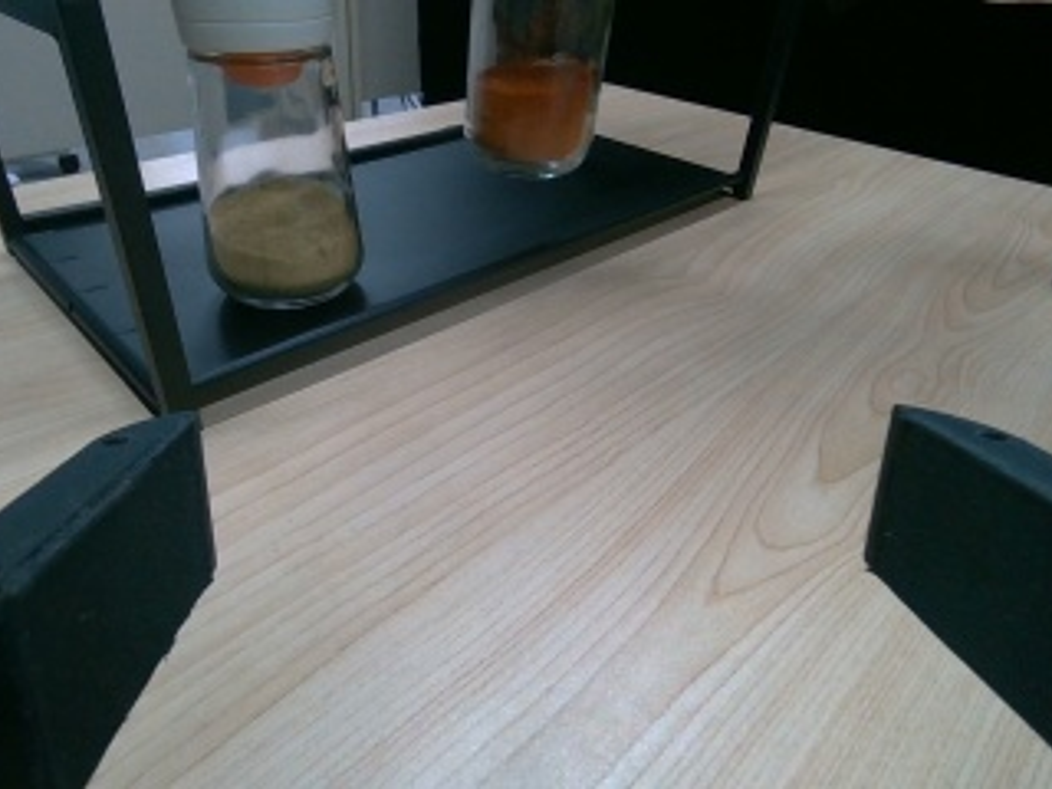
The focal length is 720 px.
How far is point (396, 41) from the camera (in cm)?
179.6
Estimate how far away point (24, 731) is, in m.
0.061
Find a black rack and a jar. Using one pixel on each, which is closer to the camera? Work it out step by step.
Black rack: pixel (465, 228), depth ≈ 41.2 cm
Jar: pixel (267, 123), depth ≈ 28.3 cm
Comparison: 28.3 < 41.2
Closer to the camera: jar
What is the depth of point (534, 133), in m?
0.335
